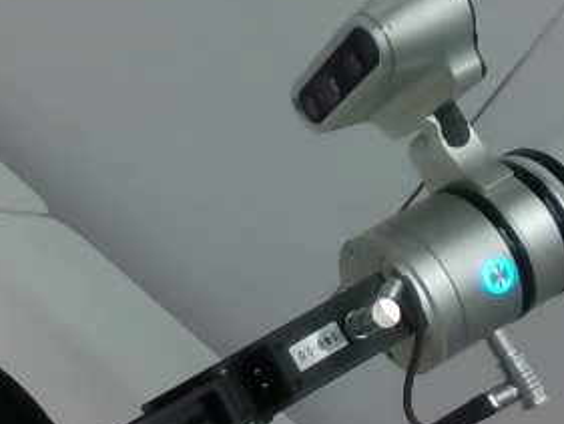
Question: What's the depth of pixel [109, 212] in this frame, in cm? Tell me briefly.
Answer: Pixel [109, 212] is at a depth of 97.1 cm.

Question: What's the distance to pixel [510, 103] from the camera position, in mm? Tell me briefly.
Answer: The distance from the camera to pixel [510, 103] is 900 mm.

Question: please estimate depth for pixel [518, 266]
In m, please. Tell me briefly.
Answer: The z-distance from the camera to pixel [518, 266] is 0.497 m.

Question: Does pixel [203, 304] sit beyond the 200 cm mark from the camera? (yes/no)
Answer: No

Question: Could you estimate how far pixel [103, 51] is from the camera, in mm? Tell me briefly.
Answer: The range from the camera to pixel [103, 51] is 967 mm.

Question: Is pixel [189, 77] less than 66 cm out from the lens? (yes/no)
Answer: No

